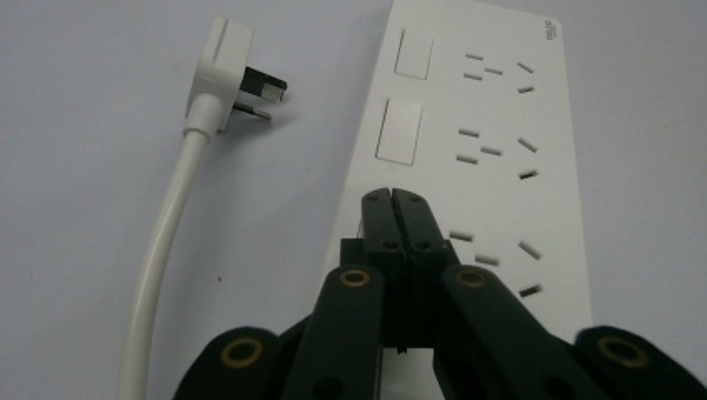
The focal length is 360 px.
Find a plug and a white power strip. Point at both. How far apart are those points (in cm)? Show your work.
Plug: at (224, 77), depth ≈ 13.3 cm
White power strip: at (464, 142), depth ≈ 13.7 cm
Offset in the image plane ≈ 9.2 cm
Depth offset = 13.7 − 13.3 = 0.4 cm
Distance = √(offset in the image plane² + depth offset²) = √(9.2² + 0.4²) = 9.2 cm
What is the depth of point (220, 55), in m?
0.13
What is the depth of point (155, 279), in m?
0.10
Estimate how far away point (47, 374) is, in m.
0.11
